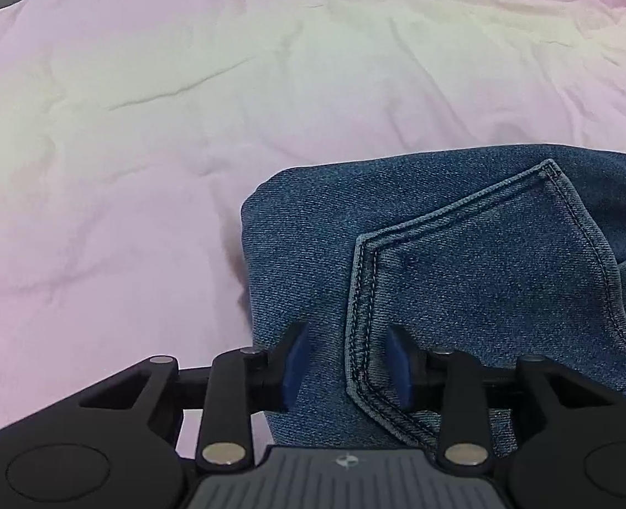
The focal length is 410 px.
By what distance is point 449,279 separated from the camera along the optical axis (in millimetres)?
161

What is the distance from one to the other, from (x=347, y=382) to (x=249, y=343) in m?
0.070

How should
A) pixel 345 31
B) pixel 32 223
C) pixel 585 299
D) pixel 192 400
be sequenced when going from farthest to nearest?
pixel 345 31, pixel 32 223, pixel 585 299, pixel 192 400

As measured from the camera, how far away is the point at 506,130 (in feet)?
0.908

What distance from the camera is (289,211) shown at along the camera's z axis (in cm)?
18.0

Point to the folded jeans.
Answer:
(483, 287)

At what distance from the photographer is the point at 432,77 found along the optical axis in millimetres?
309

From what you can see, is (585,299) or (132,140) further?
(132,140)

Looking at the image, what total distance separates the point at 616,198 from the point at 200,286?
228mm

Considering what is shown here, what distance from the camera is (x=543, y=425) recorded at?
0.065 meters

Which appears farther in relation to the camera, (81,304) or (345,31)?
(345,31)

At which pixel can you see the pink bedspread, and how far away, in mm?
(234, 88), 301 mm

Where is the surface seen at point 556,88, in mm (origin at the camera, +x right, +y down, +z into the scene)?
(225, -154, 311)

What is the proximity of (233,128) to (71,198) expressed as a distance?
12.6 centimetres

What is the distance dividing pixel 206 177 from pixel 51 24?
389mm

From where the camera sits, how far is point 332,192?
178 millimetres

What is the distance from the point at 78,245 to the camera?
0.752 ft

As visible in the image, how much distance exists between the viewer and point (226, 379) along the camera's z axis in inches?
3.50

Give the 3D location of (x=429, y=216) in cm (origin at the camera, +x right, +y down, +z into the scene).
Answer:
(4.9, -1.6, 16.8)
